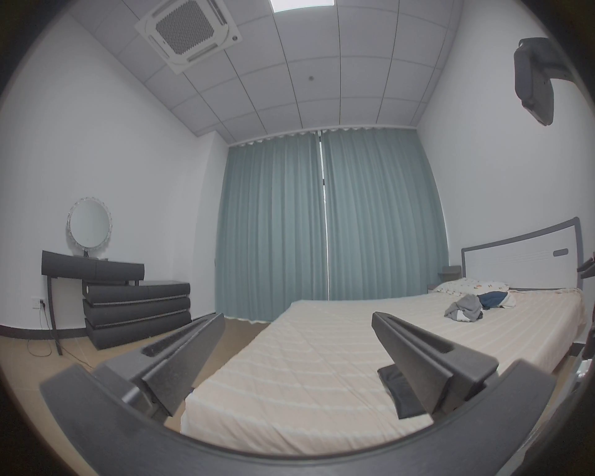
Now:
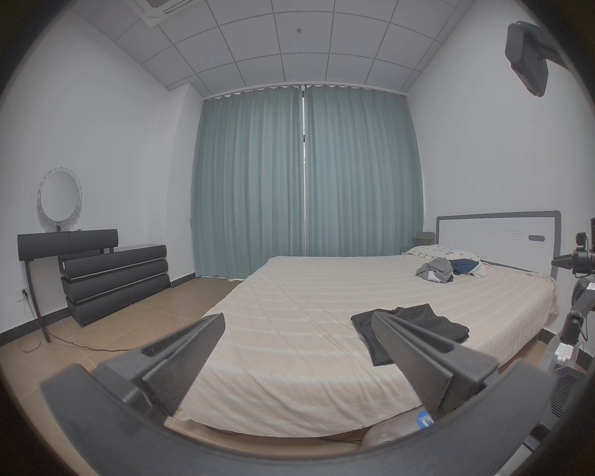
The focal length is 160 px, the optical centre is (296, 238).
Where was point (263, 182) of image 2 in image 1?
[286, 225]
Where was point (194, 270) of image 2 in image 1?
[215, 310]
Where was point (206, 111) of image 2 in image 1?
[231, 157]
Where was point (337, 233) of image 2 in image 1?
[361, 274]
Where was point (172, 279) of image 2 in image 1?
[193, 317]
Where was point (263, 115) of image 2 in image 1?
[284, 161]
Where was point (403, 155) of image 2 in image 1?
[421, 189]
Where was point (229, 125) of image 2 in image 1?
[253, 171]
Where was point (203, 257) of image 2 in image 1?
[225, 297]
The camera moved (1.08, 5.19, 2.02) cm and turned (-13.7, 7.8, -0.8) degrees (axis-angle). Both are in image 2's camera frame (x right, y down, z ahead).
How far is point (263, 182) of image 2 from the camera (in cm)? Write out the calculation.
Same point in image 1: (286, 225)
Lens distortion: small
With the camera's turn undone = (286, 225) rotated by (13.7, -7.8, 0.8) degrees = (263, 184)
Disparity in y = 184 - 182 = 2 px, too small to triangulate
Depth ≈ 195.9 cm
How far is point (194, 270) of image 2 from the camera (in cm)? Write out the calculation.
Same point in image 1: (215, 310)
Lens distortion: too large to triangulate
Depth ≈ 212.3 cm
